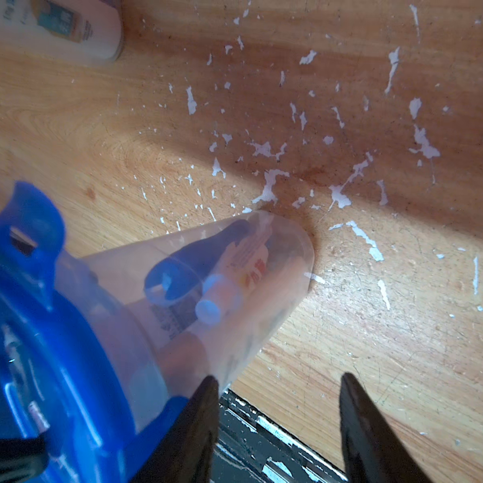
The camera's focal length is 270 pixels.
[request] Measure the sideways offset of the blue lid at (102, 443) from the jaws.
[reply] Taken left-right from the claw, the blue lid at (102, 443) is located 4.9 centimetres left.
